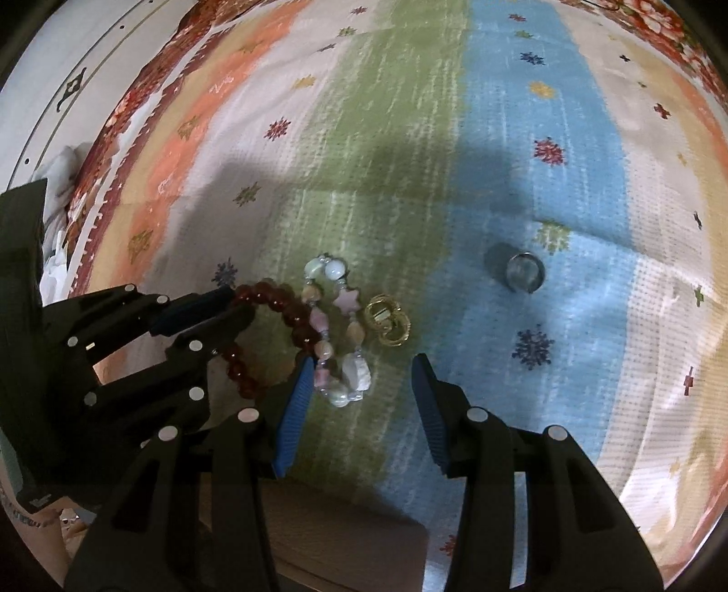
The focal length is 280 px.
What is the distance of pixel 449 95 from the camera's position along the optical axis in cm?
14.9

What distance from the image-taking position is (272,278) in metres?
0.157

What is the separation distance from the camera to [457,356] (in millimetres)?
125

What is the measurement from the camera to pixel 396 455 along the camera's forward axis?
0.405 feet

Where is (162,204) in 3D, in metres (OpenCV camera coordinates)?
(-0.191, -0.085, 0.204)

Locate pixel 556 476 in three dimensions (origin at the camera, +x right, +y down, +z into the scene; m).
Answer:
(0.050, 0.047, 0.047)

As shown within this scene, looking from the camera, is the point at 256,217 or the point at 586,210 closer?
the point at 586,210

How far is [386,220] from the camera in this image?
0.145 meters

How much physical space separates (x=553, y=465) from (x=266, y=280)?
16.1cm

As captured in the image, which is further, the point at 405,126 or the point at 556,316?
the point at 405,126

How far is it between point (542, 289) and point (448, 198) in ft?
0.223

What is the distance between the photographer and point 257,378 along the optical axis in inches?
5.92

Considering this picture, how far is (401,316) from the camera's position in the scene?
5.32 inches

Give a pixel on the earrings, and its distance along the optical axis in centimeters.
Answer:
(387, 324), 13.6 centimeters

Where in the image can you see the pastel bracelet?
[339,346]

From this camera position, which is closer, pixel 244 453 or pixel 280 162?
pixel 244 453

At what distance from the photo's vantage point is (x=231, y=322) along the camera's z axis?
0.141 meters

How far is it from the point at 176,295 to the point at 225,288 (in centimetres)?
5.8
